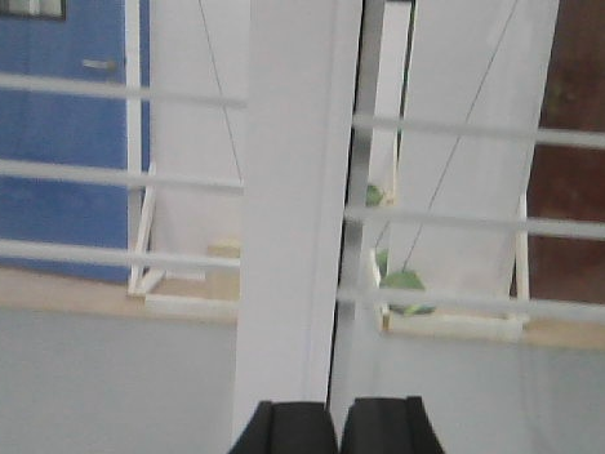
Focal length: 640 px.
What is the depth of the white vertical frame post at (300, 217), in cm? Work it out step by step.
Real size ≈ 7.6 cm
Edge pixels: (243, 215), (342, 220)
Size in pixels = √((342 − 243)² + (220 − 215)²) = 99 px
Distance = focal length × real size ÷ size in pixels = 640 × 7.6 ÷ 99 = 49.1 cm
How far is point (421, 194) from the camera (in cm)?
49.3
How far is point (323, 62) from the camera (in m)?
0.46
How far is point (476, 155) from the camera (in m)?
0.49
